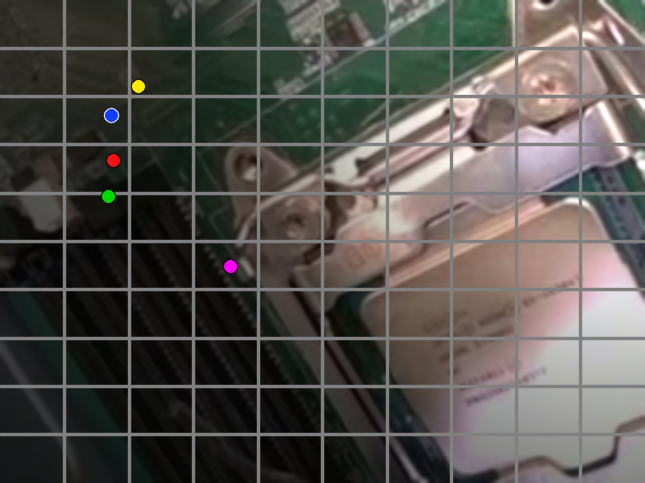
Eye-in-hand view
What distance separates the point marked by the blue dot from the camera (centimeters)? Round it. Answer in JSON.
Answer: {"result_cm": 16}
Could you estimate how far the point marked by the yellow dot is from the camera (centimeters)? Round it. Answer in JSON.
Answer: {"result_cm": 16}
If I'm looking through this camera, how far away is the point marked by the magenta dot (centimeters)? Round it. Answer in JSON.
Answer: {"result_cm": 16}
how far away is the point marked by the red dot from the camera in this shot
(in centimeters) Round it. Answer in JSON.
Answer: {"result_cm": 16}
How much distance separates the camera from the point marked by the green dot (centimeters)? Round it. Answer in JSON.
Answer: {"result_cm": 15}
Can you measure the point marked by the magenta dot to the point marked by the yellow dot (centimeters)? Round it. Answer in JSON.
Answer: {"result_cm": 4}
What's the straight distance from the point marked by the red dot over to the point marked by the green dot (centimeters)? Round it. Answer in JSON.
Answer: {"result_cm": 2}
